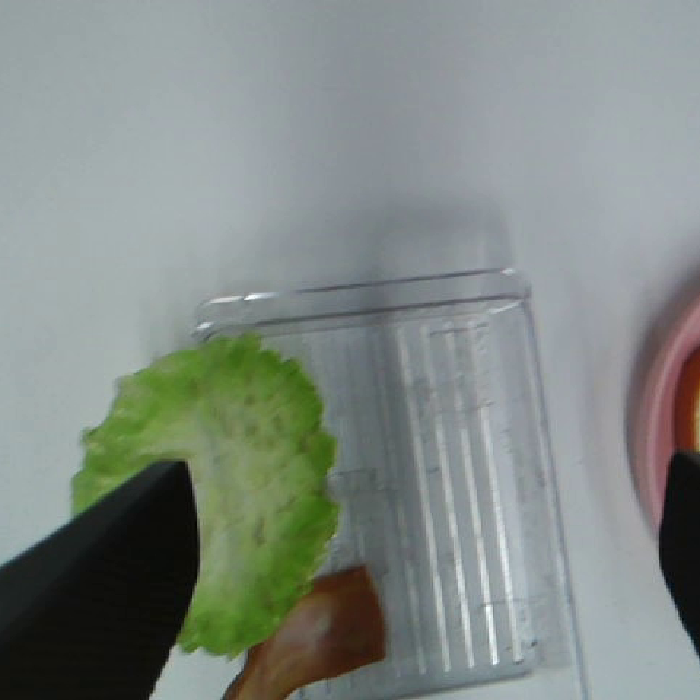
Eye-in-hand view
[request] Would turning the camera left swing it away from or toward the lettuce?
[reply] Toward
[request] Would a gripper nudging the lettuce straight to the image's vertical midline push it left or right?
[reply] Right
